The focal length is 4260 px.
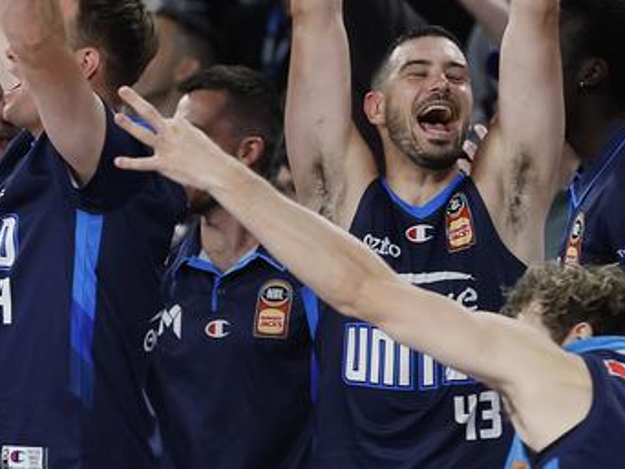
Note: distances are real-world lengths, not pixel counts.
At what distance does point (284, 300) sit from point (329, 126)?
5.37 feet

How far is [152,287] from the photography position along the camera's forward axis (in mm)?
11598

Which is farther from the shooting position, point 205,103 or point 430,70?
point 205,103

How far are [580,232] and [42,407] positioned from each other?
95.4 inches

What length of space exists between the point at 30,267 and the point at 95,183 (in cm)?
31

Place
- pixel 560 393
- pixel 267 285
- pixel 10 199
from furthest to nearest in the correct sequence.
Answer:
pixel 267 285 > pixel 10 199 > pixel 560 393

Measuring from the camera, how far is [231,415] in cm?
1385

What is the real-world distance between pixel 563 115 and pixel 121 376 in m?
1.77

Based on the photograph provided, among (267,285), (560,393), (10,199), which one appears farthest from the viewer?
(267,285)

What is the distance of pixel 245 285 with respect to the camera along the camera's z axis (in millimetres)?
14195

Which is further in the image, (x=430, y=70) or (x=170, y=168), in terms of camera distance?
(x=430, y=70)

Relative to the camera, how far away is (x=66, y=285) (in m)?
11.3

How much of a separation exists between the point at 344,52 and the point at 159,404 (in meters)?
2.16

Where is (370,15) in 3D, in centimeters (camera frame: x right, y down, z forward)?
(21, -81, 1572)

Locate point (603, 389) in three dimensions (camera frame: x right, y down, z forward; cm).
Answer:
(67, 36, 976)

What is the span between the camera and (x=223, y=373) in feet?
45.7

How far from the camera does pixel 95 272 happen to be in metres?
11.3

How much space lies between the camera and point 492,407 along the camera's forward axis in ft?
39.1

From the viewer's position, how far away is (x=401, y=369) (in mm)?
11828

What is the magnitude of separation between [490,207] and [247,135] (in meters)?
2.91

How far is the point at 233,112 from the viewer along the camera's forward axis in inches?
596

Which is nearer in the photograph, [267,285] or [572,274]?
[572,274]

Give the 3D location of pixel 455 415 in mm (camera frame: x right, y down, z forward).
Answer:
(397, 501, 11800)
